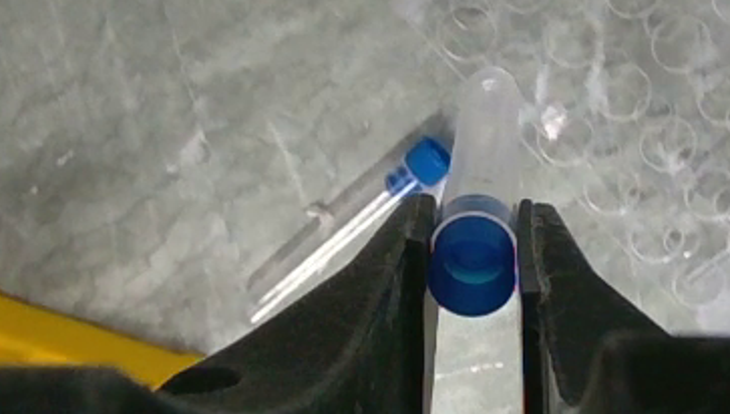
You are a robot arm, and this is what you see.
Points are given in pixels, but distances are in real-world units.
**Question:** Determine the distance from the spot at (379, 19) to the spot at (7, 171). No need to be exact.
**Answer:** About 12 centimetres.

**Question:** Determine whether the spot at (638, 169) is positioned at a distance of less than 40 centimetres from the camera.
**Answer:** Yes.

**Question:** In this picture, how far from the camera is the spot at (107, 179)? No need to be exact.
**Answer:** About 28 centimetres.

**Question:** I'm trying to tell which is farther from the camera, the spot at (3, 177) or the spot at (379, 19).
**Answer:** The spot at (3, 177).

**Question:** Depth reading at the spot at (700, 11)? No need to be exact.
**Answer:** About 23 centimetres.

